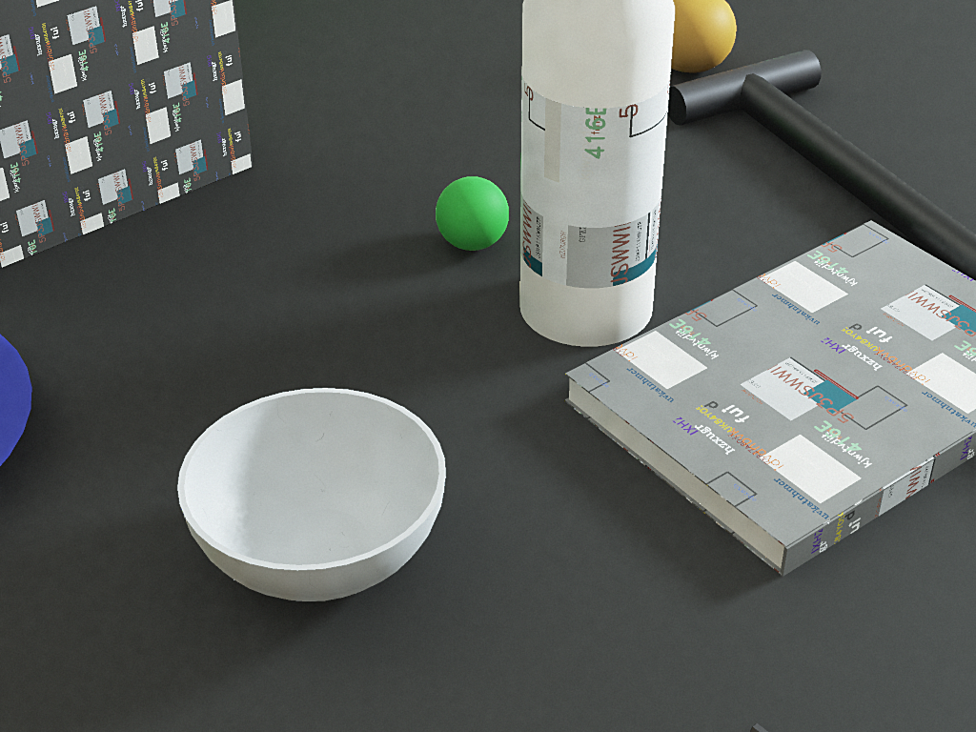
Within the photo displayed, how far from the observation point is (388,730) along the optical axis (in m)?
0.67

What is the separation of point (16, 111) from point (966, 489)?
555 millimetres

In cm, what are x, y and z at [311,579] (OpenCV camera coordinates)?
(-7.6, 9.2, 67.7)

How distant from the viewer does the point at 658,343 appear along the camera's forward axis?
33.18 inches

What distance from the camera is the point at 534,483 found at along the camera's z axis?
2.579 ft

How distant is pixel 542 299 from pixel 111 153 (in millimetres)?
284

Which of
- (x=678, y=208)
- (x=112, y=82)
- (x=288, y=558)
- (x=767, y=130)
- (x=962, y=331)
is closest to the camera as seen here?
(x=288, y=558)

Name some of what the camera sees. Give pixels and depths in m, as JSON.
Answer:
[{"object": "hammer", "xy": [823, 148], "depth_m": 0.995}, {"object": "book", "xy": [802, 393], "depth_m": 0.810}]

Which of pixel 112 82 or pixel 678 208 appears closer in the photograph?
pixel 112 82

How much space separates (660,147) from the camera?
0.82 meters

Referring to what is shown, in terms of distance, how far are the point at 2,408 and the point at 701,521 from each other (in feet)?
1.18

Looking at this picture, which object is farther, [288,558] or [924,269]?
[924,269]

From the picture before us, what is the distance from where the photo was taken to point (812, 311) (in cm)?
86.5

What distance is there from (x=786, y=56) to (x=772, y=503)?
1.441 feet

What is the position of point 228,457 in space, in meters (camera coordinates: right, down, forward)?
(-0.125, 0.044, 0.756)

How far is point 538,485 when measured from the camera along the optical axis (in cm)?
78.5

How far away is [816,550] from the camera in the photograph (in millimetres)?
743

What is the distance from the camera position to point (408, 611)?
0.72 meters
